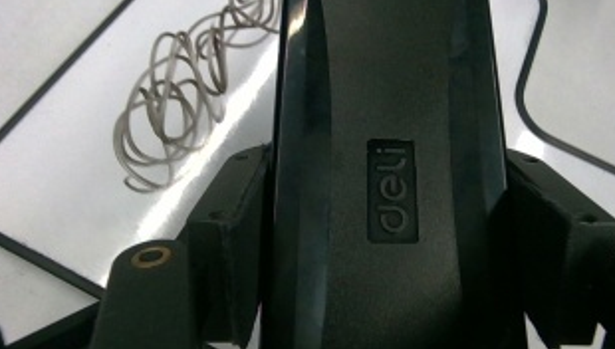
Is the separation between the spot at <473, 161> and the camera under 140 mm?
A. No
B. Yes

B.

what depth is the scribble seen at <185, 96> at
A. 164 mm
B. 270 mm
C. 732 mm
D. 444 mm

A.

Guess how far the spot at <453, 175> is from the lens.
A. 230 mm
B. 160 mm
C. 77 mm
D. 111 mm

C.

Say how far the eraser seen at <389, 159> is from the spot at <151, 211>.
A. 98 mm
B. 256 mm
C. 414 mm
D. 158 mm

A.

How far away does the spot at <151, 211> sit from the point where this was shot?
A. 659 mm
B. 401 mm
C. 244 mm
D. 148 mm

D.

